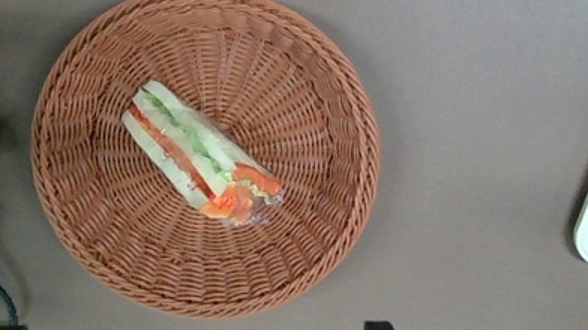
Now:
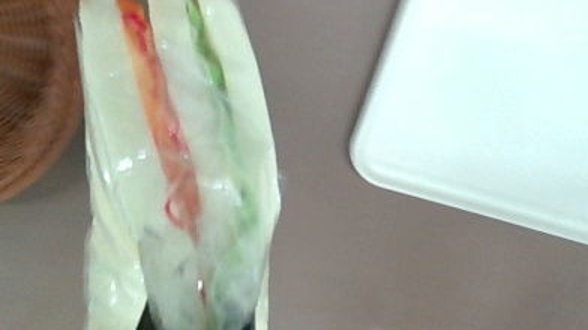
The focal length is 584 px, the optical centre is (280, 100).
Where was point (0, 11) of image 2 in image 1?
[287, 134]
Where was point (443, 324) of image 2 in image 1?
out of view
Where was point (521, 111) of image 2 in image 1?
out of view
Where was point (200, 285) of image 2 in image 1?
out of view
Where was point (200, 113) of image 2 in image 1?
out of view
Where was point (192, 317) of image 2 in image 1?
out of view
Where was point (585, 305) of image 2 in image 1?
out of view
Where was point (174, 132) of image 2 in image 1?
out of view
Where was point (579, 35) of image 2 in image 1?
out of view
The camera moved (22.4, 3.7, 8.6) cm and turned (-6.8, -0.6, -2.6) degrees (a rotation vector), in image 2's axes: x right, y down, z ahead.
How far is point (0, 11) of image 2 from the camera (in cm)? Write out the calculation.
Match in image 1: (287, 134)
Lens distortion: small
With the camera's turn undone = (287, 134) rotated by (6.8, 0.6, 2.6) degrees = (293, 65)
Parallax in x = 293 - 0 = 293 px
Pixels from centre = 293 - 280 = 13 px
Depth = (focal length * move right - pixels from centre * move ahead) / parallax = (584 * 22.4 - 13 * 8.6) / 293 = (13081.6 - 111.8) / 293 = 12969.8 / 293 = 44.3 cm
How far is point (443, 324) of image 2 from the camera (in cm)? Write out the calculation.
Match in image 1: out of view, so can't triangulate
Estimated depth ≈ 54.1 cm
